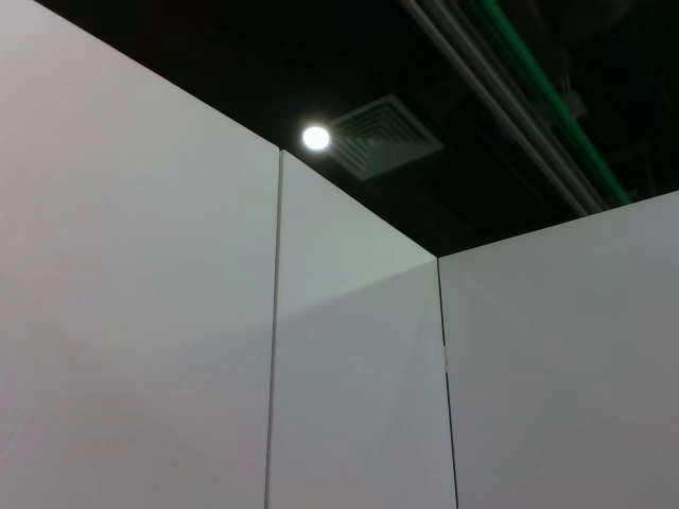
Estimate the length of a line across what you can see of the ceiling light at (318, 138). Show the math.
Real span ≈ 15.3 cm
Opposite edges: (301, 138), (329, 138)
Span in the image = 329 − 301 = 28 px
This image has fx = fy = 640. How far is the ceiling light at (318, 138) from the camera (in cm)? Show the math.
Distance from the camera = focal length × real span / span in the image = 640 × 15.3 / 28 = 349.7 cm
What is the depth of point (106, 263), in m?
0.57
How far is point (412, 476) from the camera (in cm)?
86.1
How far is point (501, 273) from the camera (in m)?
1.07
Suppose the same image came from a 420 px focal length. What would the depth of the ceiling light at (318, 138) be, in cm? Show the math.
Distance from the camera = focal length × real span / span in the image = 420 × 15.3 / 28 = 229.5 cm
